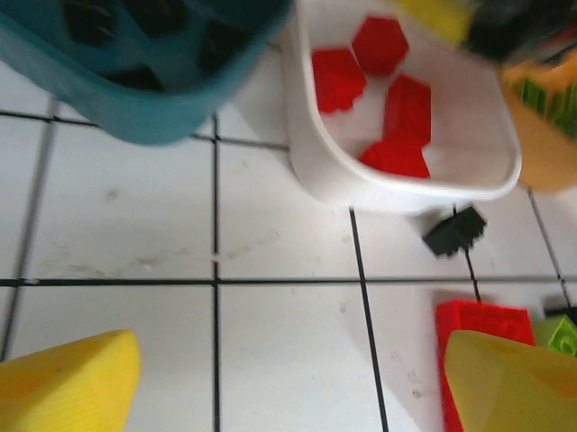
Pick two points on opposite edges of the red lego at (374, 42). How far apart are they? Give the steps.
Real span ≈ 4.7 cm
Edge pixels: (358, 32), (403, 59)
Span in the image = √((403 - 358)² + (59 - 32)²) = 52 px
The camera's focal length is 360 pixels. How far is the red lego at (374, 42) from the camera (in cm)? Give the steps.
Distance from the camera = focal length · real span / span in the image = 360 · 4.7 / 52 = 32.5 cm
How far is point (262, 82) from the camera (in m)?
0.28
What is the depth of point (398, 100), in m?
0.29
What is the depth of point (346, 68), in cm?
26.8
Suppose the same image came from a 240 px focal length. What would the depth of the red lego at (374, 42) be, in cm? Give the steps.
Distance from the camera = focal length · real span / span in the image = 240 · 4.7 / 52 = 21.7 cm
